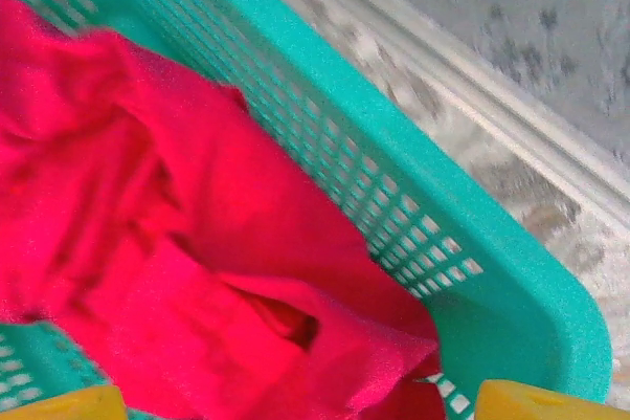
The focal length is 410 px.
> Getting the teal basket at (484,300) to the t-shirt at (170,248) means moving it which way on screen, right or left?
left
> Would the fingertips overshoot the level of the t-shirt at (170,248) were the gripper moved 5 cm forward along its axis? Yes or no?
No.
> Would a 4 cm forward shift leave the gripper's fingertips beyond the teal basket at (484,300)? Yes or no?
No.
